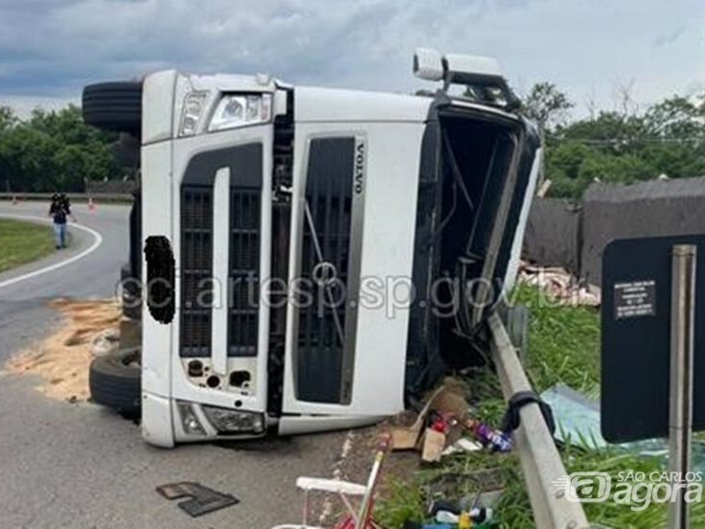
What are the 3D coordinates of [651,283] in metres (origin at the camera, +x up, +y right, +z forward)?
(-0.05, 0.75, 2.01)

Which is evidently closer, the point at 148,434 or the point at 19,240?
the point at 148,434

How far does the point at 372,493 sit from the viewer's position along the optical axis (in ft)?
10.0

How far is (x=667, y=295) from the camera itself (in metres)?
2.01

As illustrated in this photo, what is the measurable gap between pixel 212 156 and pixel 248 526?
1946mm

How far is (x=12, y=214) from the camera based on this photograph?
140 ft

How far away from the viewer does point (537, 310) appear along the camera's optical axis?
326 inches

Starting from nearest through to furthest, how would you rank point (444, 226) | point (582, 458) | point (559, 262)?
1. point (582, 458)
2. point (444, 226)
3. point (559, 262)

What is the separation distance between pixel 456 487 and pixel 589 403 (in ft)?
5.60

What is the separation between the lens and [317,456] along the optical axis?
4.49 metres

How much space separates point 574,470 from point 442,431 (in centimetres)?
95

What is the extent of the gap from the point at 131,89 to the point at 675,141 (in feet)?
125

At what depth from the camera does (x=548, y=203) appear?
14.9 meters

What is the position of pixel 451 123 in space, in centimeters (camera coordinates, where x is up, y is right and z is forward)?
(93, 65, 527)

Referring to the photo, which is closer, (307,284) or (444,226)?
(307,284)

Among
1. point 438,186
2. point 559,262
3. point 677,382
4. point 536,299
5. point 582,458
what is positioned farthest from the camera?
point 559,262

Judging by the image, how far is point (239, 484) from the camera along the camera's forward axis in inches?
162

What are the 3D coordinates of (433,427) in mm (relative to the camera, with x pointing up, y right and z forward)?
(-910, 451, 4461)

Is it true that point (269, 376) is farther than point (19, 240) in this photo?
No

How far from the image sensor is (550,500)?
269cm

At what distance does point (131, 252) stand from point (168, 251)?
113cm

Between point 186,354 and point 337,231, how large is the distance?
1085mm

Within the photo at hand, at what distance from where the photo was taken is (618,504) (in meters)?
3.10
